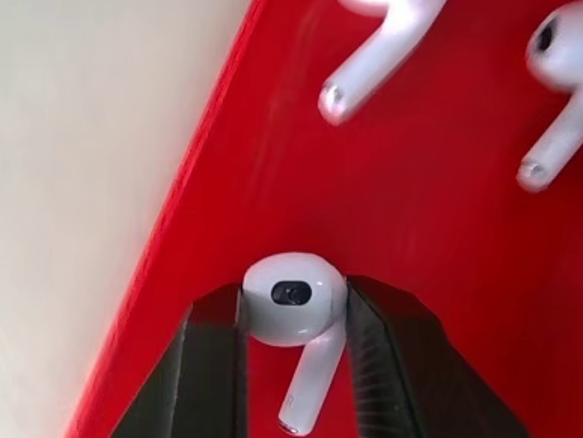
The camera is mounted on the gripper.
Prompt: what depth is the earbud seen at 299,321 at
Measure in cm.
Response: Its depth is about 9.7 cm.

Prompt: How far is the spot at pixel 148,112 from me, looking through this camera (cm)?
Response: It's 10.5 cm away.

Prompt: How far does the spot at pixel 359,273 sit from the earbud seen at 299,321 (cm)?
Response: 2.0 cm

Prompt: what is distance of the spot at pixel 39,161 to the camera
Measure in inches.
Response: About 4.1 in from the camera.

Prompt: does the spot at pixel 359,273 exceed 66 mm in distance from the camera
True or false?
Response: True

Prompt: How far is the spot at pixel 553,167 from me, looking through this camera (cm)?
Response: About 11.6 cm from the camera.

